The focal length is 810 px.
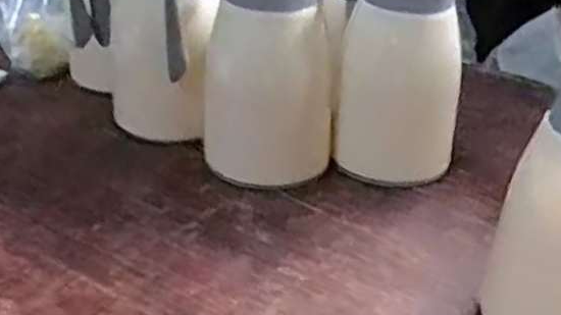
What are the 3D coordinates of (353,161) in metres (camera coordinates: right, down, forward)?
(0.078, 0.005, 0.865)

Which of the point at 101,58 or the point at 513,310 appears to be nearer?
the point at 513,310

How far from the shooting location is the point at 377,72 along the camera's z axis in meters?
0.820

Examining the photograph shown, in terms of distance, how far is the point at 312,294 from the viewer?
2.323 feet

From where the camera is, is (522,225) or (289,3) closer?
(522,225)

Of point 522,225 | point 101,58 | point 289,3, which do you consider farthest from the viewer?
point 101,58

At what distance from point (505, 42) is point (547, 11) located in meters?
0.118

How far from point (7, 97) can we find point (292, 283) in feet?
1.528

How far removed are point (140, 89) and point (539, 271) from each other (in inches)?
19.11

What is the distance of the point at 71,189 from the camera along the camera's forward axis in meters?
0.833

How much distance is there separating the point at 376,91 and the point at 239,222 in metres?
0.193

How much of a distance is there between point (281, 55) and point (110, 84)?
25.9cm

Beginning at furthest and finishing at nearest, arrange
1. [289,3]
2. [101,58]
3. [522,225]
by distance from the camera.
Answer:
[101,58] > [289,3] > [522,225]

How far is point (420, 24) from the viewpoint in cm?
80.5

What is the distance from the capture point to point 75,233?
75.2 cm

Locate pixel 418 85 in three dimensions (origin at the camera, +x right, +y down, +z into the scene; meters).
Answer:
(0.140, -0.073, 0.829)

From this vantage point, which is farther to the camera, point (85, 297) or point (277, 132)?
point (277, 132)

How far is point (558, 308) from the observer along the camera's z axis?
62.9cm

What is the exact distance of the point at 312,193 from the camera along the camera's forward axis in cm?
84.2

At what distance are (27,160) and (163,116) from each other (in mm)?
153

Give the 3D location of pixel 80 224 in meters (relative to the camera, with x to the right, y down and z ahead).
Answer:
(-0.186, 0.063, 0.766)

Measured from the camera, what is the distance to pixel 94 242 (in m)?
0.743

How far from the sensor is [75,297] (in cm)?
68.3
